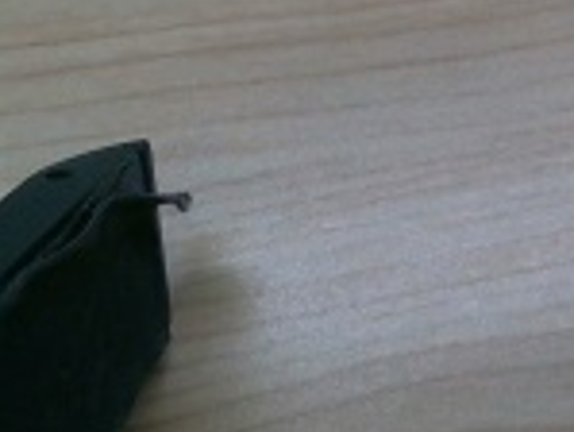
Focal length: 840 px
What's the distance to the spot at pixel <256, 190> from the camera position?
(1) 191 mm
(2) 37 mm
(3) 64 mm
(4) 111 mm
(4) 111 mm
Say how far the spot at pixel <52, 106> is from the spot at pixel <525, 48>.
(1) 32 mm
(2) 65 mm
(2) 65 mm
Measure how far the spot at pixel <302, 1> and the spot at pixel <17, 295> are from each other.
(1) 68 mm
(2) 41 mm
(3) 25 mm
(1) 68 mm
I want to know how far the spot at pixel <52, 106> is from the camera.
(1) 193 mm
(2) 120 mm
(2) 120 mm
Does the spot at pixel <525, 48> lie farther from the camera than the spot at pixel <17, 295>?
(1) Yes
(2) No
(1) Yes
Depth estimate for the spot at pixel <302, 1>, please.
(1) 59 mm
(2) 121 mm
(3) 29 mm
(2) 121 mm
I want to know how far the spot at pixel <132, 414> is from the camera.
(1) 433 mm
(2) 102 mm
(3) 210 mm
(2) 102 mm
